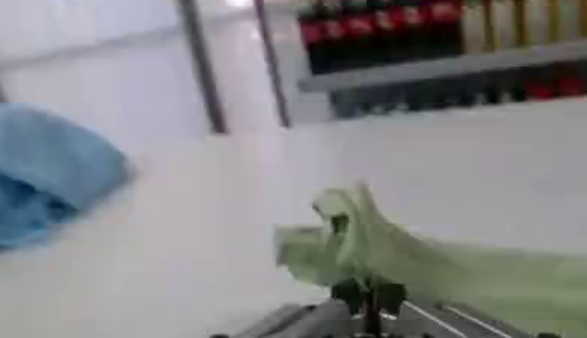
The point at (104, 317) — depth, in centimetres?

About 33.3 centimetres.

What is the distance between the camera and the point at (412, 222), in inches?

About 14.1 inches.

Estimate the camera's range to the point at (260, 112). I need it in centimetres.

About 217.5 centimetres.

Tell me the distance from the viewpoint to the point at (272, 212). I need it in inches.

About 17.0 inches.

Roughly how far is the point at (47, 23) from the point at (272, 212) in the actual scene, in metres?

About 2.332 metres.

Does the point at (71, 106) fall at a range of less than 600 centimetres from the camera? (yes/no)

Yes.

